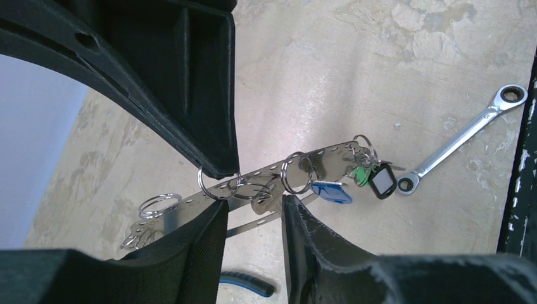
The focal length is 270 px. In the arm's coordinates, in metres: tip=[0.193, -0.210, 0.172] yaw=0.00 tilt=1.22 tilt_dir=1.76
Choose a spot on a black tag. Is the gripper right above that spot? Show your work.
Black tag: at (383, 182)
Where the gripper would land: (262, 200)
Gap right in the picture ≈ 0.056 m
Gap up in the picture ≈ 0.025 m
Picture right, in the arm's axes = (cos(yaw), sin(yaw)) = (cos(0.00), sin(0.00)) = (1.000, 0.000)
Picture up, in the arm's axes = (-sin(yaw), cos(yaw)) = (0.000, 1.000)
Move = gap right × picture right + gap up × picture up = 0.056 × (1.000, 0.000) + 0.025 × (0.000, 1.000) = (0.056, 0.025) m
New position = tip + move = (0.193, -0.210) + (0.056, 0.025) = (0.249, -0.185) m
Distance to move = √(0.056² + 0.025²) = 0.061 m
Lined up (within 0.02 m)? 0.061 ≥ 0.02, so no
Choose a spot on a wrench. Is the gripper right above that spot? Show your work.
Wrench: at (511, 95)
Where the gripper would land: (262, 200)
Gap right in the picture ≈ 0.171 m
Gap up in the picture ≈ 0.104 m
Picture right, in the arm's axes = (cos(yaw), sin(yaw)) = (cos(0.00), sin(0.00)) = (1.000, 0.000)
Picture up, in the arm's axes = (-sin(yaw), cos(yaw)) = (0.000, 1.000)
Move = gap right × picture right + gap up × picture up = 0.171 × (1.000, 0.000) + 0.104 × (0.000, 1.000) = (0.171, 0.104) m
New position = tip + move = (0.193, -0.210) + (0.171, 0.104) = (0.364, -0.106) m
Distance to move = √(0.171² + 0.104²) = 0.200 m
Lined up (within 0.02 m)? 0.200 ≥ 0.02, so no
